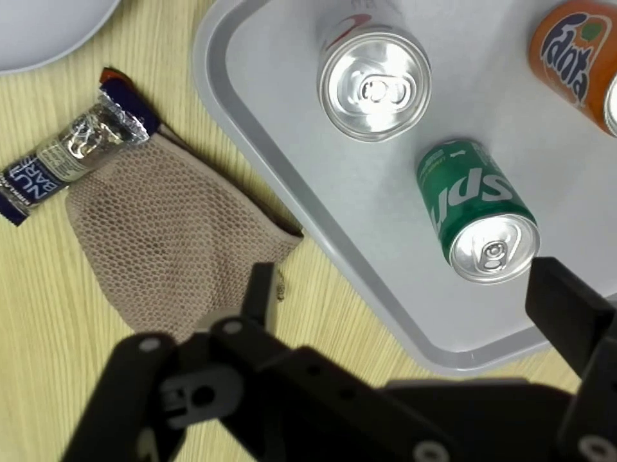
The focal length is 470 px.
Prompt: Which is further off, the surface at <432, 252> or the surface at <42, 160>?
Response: the surface at <432, 252>

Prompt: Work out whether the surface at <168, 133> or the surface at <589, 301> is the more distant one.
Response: the surface at <168, 133>

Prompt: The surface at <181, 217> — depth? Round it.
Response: 36 cm

